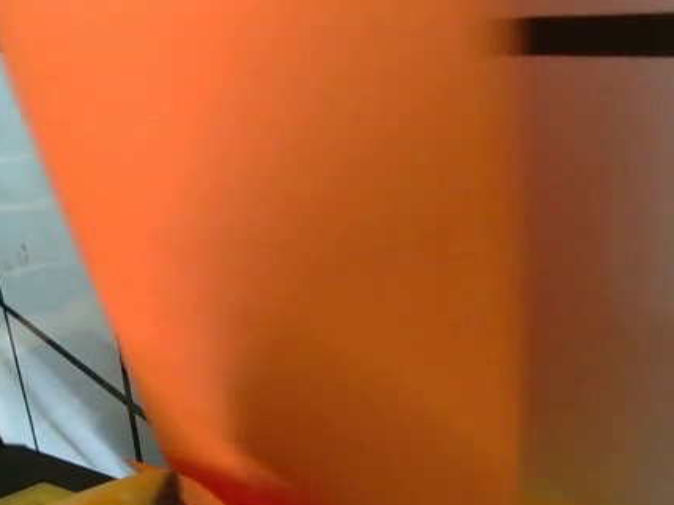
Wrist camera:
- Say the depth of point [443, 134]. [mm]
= 77
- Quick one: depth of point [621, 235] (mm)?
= 70
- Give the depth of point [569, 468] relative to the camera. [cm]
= 8.2
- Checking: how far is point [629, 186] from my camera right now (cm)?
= 6.8
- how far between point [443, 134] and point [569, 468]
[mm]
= 46
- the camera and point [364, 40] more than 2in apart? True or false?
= true
